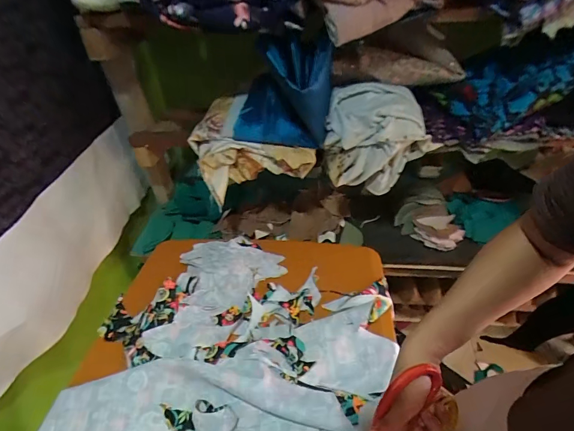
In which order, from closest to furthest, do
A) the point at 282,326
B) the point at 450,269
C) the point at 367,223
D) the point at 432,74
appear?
the point at 282,326 → the point at 432,74 → the point at 450,269 → the point at 367,223

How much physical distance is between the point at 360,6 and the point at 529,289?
45.3 centimetres

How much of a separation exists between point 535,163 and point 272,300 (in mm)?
900

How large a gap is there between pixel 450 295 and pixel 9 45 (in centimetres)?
76.9

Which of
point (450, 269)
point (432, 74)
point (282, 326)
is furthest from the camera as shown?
point (450, 269)

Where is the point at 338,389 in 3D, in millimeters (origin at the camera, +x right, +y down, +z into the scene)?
(71, 240, 482)

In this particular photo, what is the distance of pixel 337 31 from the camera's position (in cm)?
53.0

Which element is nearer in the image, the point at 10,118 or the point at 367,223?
the point at 10,118

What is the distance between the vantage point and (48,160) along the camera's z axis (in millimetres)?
682

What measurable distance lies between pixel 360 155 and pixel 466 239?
0.34 m

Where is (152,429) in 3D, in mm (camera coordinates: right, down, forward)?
(-177, 282, 461)

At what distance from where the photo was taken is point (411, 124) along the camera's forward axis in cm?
62.9

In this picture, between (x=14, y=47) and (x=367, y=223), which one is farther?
(x=367, y=223)

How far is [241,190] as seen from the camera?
2.881 feet

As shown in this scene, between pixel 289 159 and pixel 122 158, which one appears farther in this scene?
pixel 122 158

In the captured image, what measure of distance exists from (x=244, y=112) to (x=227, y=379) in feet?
1.57

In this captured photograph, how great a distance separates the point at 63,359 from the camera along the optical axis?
0.74 m

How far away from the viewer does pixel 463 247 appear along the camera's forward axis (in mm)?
775

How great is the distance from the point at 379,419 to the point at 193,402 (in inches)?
10.59

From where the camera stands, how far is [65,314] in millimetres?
682

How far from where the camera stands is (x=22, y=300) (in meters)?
0.61

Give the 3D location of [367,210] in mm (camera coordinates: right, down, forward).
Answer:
(205, -11, 890)

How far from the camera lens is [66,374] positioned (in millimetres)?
739
